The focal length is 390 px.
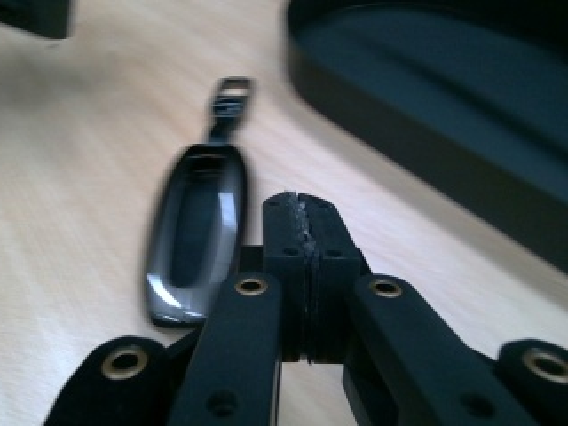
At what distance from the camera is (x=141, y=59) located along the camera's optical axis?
250mm

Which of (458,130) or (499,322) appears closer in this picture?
(499,322)

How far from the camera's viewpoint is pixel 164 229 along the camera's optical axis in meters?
0.15

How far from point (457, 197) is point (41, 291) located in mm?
175

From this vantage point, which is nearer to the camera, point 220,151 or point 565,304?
point 565,304

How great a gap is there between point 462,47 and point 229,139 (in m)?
0.16

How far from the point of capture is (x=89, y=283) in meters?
0.15

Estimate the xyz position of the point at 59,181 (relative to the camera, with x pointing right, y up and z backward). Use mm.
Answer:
(-110, 15, -183)

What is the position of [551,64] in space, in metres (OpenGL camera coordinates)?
(0.155, 0.086, -0.231)

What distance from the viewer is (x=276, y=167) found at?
187 mm

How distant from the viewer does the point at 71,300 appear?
0.474 ft

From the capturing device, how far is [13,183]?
18.3cm

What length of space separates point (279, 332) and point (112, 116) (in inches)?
7.71

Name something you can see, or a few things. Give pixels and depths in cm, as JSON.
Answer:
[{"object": "fob", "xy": [199, 231], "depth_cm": 15.3}]

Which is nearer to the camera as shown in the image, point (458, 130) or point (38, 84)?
point (458, 130)

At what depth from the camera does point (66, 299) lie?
5.71 inches

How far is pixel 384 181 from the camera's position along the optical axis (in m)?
0.18

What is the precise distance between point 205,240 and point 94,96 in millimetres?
139
